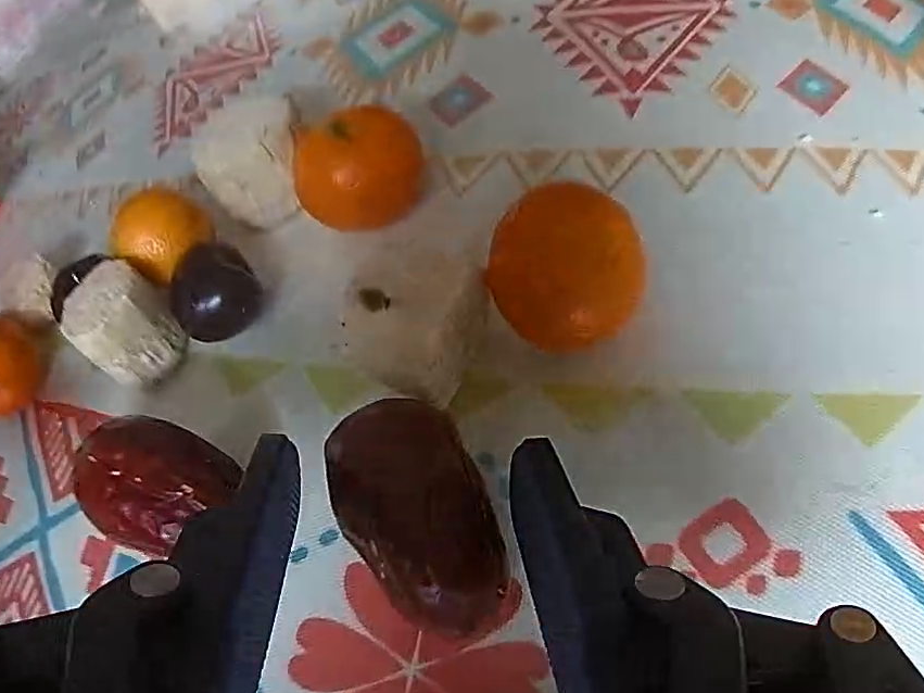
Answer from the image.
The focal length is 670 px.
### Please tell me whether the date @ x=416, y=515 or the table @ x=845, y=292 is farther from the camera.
the table

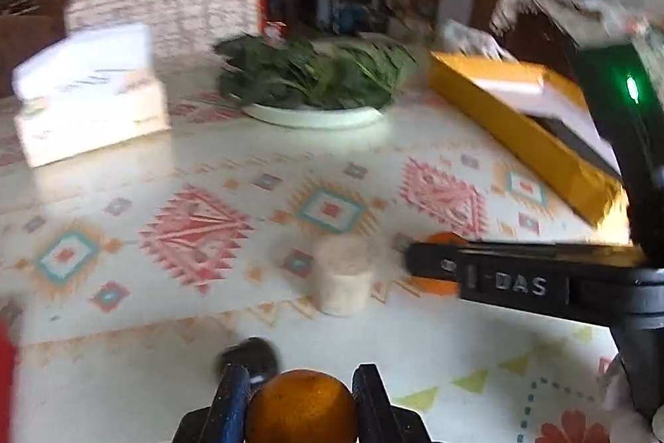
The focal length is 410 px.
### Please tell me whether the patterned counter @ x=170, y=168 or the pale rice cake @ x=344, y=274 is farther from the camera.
the patterned counter

